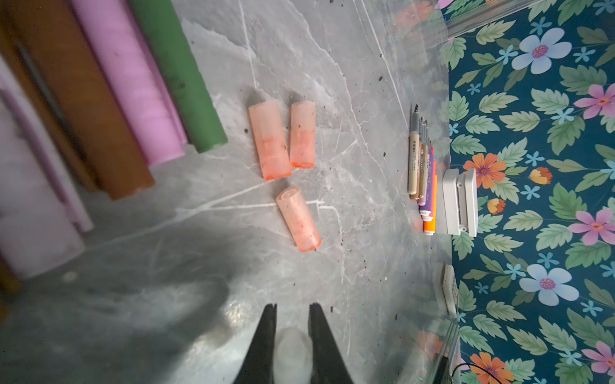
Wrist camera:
**Roughly how far is the bench at (349, 83) from the whitish cap at (292, 346) in the actual scene (millimetres)? Answer in JSON.**
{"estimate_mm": 188}

**camera to the whitish cap at (292, 346) distance pls
I need it in millimetres. Answer in JSON.**
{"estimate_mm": 69}

**Estimate depth: the bench at (349, 83). I need it in millimetres. Answer in JSON.**
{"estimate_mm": 189}

**What's the distance between the spot at pixel (250, 117) and the spot at pixel (117, 305) (millimetres)? Answer in JSON.**
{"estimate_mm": 91}

**Work out how far the spot at pixel (476, 79) is from the camera's viewpoint. I need it in millimetres. Answer in JSON.**
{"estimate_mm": 572}

**Between the spot at pixel (287, 121) and the spot at pixel (358, 21), how far is it (millimetres)? Answer in JSON.**
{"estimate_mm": 145}

